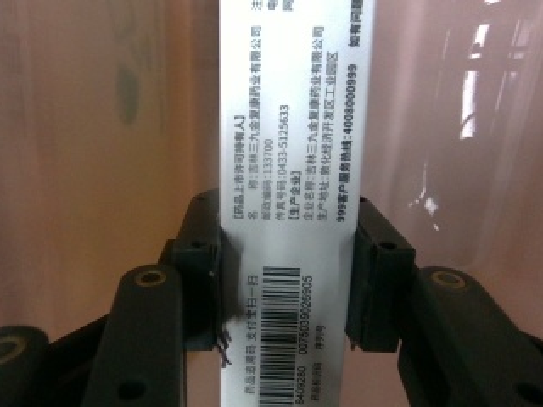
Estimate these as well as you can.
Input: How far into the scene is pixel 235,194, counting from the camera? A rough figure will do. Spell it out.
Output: three inches
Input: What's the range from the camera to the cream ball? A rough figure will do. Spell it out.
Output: cream ball not found
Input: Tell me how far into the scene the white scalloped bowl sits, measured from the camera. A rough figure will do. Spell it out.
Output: not in view
